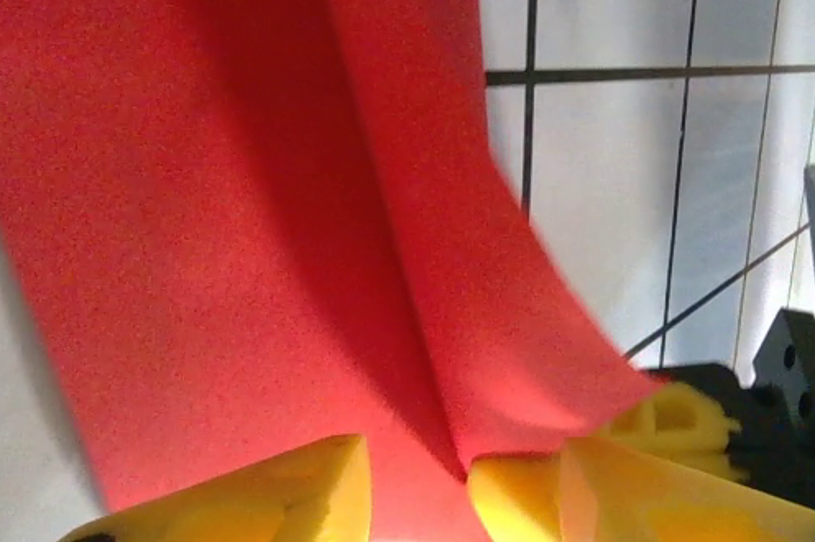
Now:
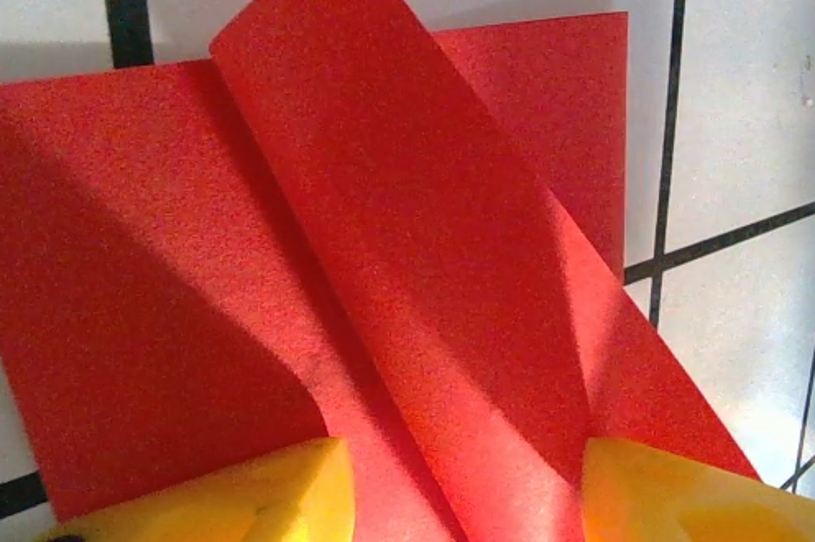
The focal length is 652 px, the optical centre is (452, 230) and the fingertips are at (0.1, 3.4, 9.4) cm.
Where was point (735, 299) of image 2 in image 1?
[598, 139]
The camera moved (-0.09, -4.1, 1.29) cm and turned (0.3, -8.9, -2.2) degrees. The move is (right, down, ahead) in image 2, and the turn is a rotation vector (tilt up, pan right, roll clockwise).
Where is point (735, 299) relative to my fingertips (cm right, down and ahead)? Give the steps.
In image 1: (598, 139)
Lens distortion: small
With the camera's turn undone = (598, 139) rotated by (-0.3, 8.9, 2.2) degrees = (713, 146)
Parallax in y = 146 - 299 = -153 px
Pixels from centre = 146 - 230 = -84 px
Depth = (focal length * move down - pixels from centre * move ahead) / parallax = (652 * (-4.1) - (-84) * 1.29) / (-153) = (-2673.2 - (-108.36)) / (-153) = -2564.84 / (-153) = 16.8 cm
Right of the camera = (x - centre x) * depth / focal length = (735 - 452) * 16.8 / 652 = 7.3 cm
Down from the camera = (y - centre y) * depth / focal length = (299 - 230) * 16.8 / 652 = 1.8 cm
Offset = (right, down, depth) - fingertips = (7.3, 1.8, 16.8) - (0.1, 3.4, 9.4) = (7.2, -1.6, 7.4) cm
Between the fingers? no
